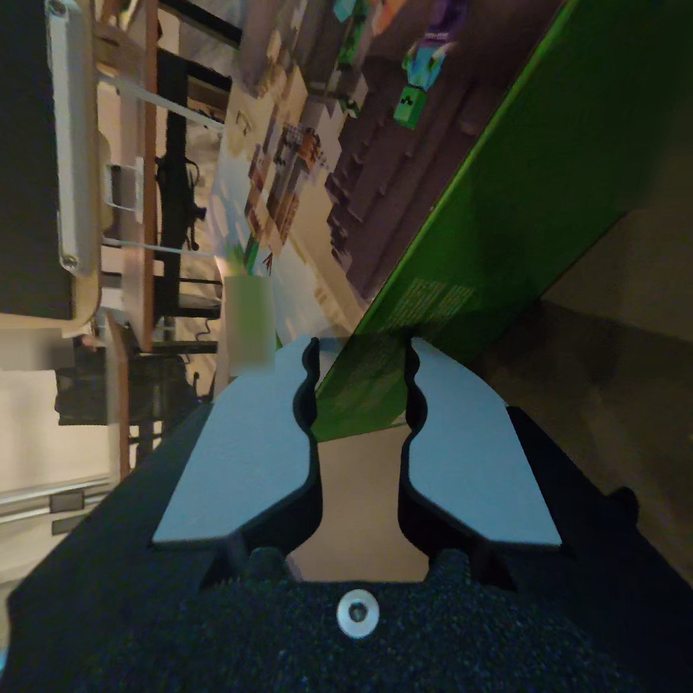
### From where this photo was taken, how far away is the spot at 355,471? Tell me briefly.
I'd say 27 centimeters.

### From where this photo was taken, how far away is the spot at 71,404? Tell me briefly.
I'd say 280 centimeters.

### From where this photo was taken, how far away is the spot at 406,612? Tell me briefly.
I'd say 5 centimeters.

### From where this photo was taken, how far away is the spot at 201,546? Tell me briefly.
I'd say 6 centimeters.

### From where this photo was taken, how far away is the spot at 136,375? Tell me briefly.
I'd say 182 centimeters.

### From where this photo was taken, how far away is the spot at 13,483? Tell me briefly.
I'd say 410 centimeters.

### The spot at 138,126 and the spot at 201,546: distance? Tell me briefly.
It comes to 175 centimeters.

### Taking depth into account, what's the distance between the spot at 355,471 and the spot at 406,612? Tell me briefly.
I get 24 centimeters.

